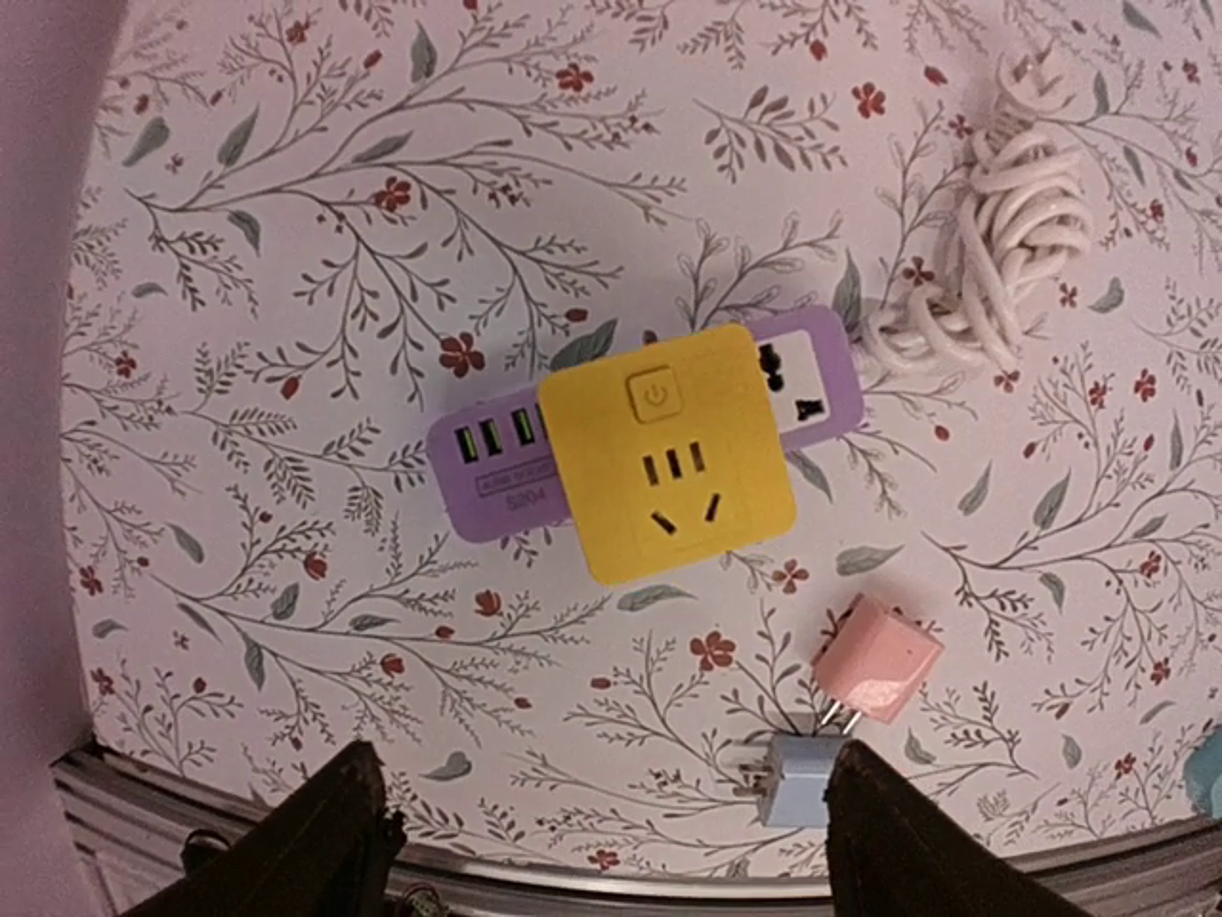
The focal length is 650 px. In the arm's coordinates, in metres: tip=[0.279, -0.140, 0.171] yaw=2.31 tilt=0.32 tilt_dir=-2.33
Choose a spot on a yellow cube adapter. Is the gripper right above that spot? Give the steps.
Yellow cube adapter: at (663, 434)
Going straight down, the gripper lands at: (617, 531)
Error right in the picture ≈ 0.013 m
Error up in the picture ≈ 0.048 m
Picture right, in the arm's axes = (cos(yaw), sin(yaw)) = (cos(2.31), sin(2.31)) = (-0.674, 0.739)
Picture up, in the arm's axes = (-sin(yaw), cos(yaw)) = (-0.739, -0.674)
Move = error right * picture right + error up * picture up = 0.013 * (-0.674, 0.739) + 0.048 * (-0.739, -0.674) = (-0.044, -0.023) m
New position = tip + move = (0.279, -0.140) + (-0.044, -0.023) = (0.235, -0.163) m
Distance to move = sqrt((-0.044)^2 + (-0.023)^2) = 0.050 m
Lined up (within 0.02 m)? 0.050 >= 0.02, so no
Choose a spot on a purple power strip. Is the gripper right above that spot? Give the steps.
Purple power strip: at (489, 449)
Going straight down, the gripper lands at: (617, 531)
Error right in the picture ≈ -0.045 m
Error up in the picture ≈ 0.037 m
Picture right, in the arm's axes = (cos(yaw), sin(yaw)) = (cos(2.31), sin(2.31)) = (-0.674, 0.739)
Picture up, in the arm's axes = (-sin(yaw), cos(yaw)) = (-0.739, -0.674)
Move = error right * picture right + error up * picture up = -0.045 * (-0.674, 0.739) + 0.037 * (-0.739, -0.674) = (0.003, -0.058) m
New position = tip + move = (0.279, -0.140) + (0.003, -0.058) = (0.282, -0.198) m
Distance to move = sqrt(0.003^2 + (-0.058)^2) = 0.058 m
Lined up (within 0.02 m)? 0.058 >= 0.02, so no
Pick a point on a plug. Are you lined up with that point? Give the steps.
Plug: at (881, 658)
Going straight down, the gripper lands at: (617, 531)
Error right in the picture ≈ 0.108 m
Error up in the picture ≈ -0.047 m
Picture right, in the arm's axes = (cos(yaw), sin(yaw)) = (cos(2.31), sin(2.31)) = (-0.674, 0.739)
Picture up, in the arm's axes = (-sin(yaw), cos(yaw)) = (-0.739, -0.674)
Move = error right * picture right + error up * picture up = 0.108 * (-0.674, 0.739) + (-0.047) * (-0.739, -0.674) = (-0.038, 0.111) m
New position = tip + move = (0.279, -0.140) + (-0.038, 0.111) = (0.241, -0.029) m
Distance to move = sqrt((-0.038)^2 + 0.111^2) = 0.117 m
Lined up (within 0.02 m)? 0.117 >= 0.02, so no
